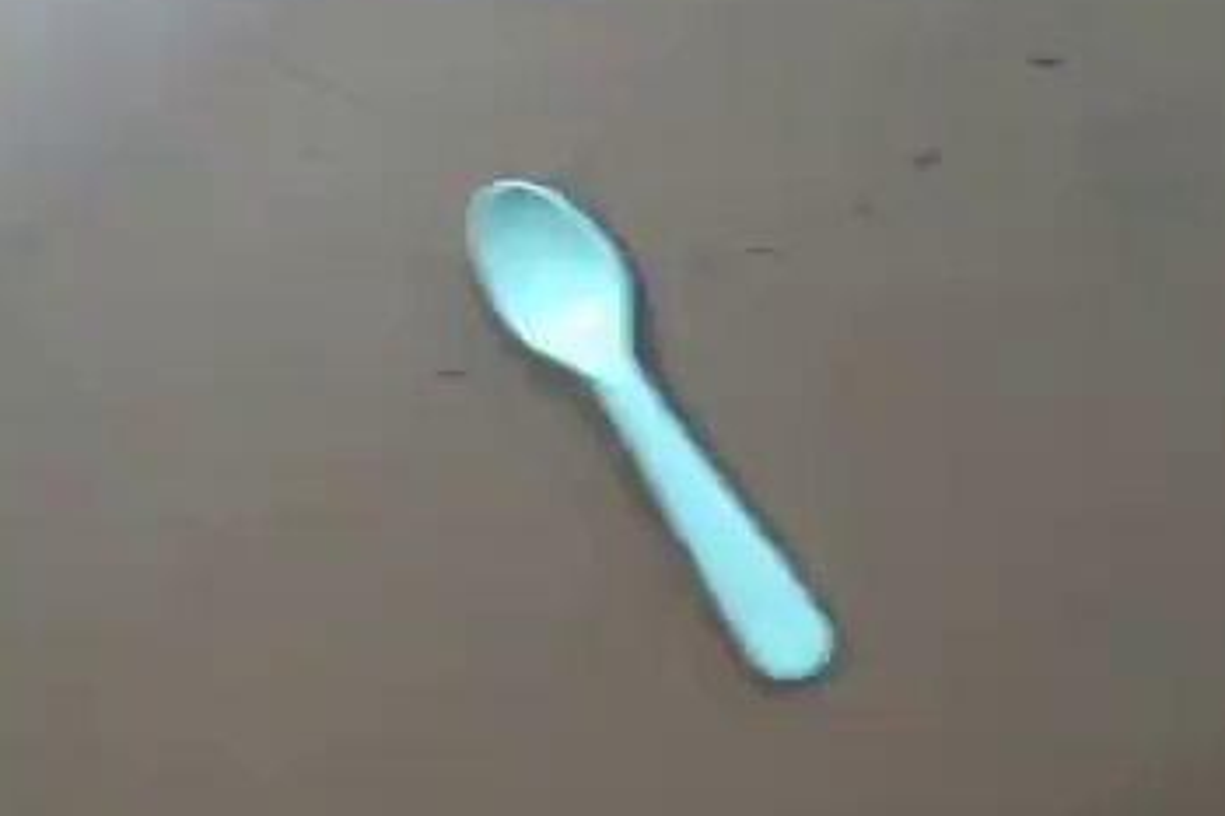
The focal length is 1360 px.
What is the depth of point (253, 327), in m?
0.372
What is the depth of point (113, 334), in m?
0.378
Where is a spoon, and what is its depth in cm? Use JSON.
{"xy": [638, 429], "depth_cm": 35.9}
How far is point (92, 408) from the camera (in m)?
0.383
